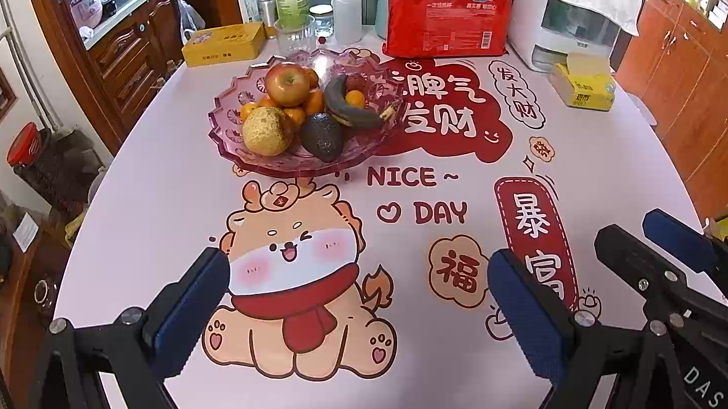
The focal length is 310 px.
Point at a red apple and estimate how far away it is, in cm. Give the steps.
Location: (286, 84)
Endpoints: (265, 76), (309, 93)
Size in the image = sqrt((309 - 265)^2 + (93 - 76)^2) = 47 px
Actual size: about 6.7 cm
Distance = focal length * actual size / size in the image = 310 * 6.7 / 47 = 44.2 cm
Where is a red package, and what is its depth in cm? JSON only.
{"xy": [449, 24], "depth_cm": 55.6}
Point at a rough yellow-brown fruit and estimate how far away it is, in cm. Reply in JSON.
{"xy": [266, 130], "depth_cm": 37.7}
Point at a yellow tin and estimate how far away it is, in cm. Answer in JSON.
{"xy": [224, 44], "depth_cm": 59.5}
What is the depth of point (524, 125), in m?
0.483
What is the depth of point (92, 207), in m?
0.376
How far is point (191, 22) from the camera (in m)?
1.590
